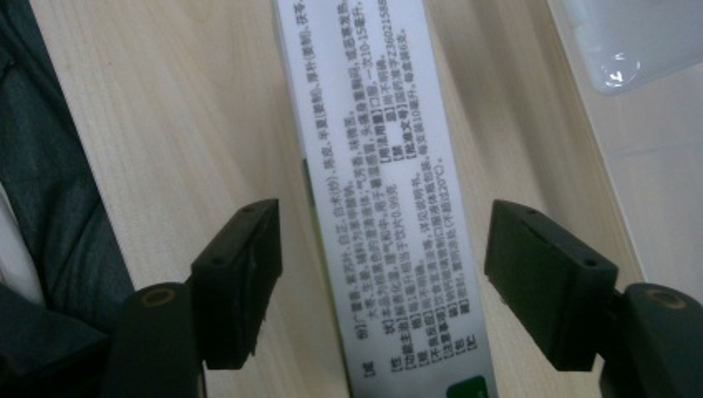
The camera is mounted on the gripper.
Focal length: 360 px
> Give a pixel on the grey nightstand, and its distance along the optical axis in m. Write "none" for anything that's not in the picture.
none
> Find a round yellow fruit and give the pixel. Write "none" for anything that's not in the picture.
none
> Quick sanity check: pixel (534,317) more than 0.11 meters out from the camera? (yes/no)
No
